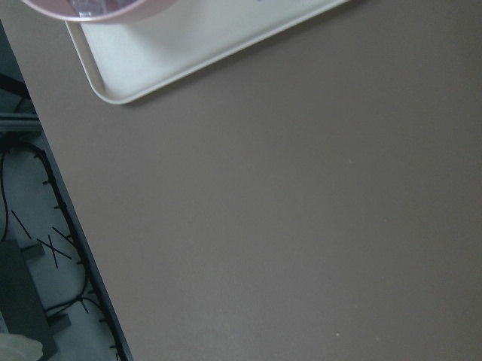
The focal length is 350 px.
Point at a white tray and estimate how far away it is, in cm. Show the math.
Position in the image: (129, 60)
Opposite edges: (83, 66), (308, 18)
Apparent size = √((308 - 83)² + (66 - 18)²) = 230 px
True size ≈ 23.4 cm
Distance = focal length · true size / apparent size = 350 · 23.4 / 230 = 35.6 cm
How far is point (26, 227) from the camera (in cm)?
135.8
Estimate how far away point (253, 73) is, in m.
0.34
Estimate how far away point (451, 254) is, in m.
0.32
